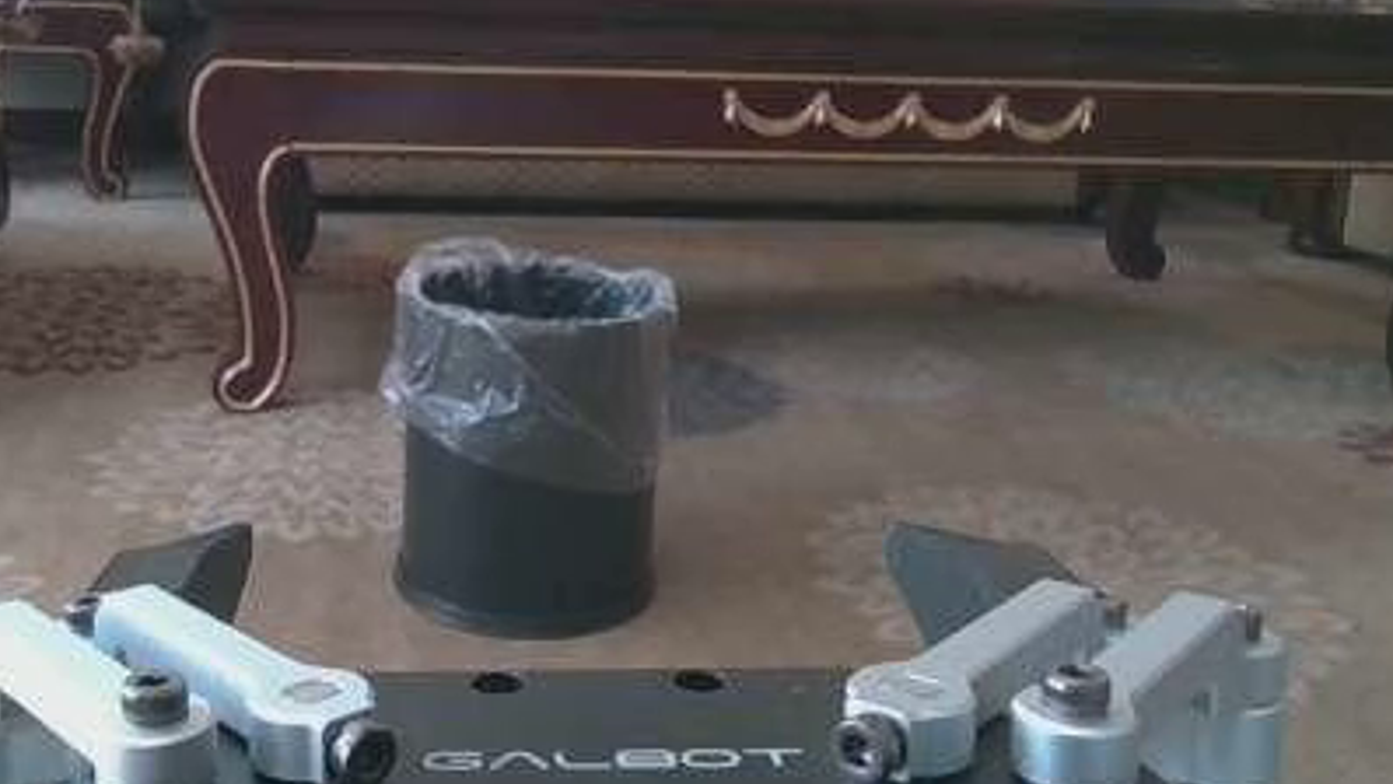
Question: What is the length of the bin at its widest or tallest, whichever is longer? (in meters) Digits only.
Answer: 0.34

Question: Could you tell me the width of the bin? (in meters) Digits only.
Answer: 0.21

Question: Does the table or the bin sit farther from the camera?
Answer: table

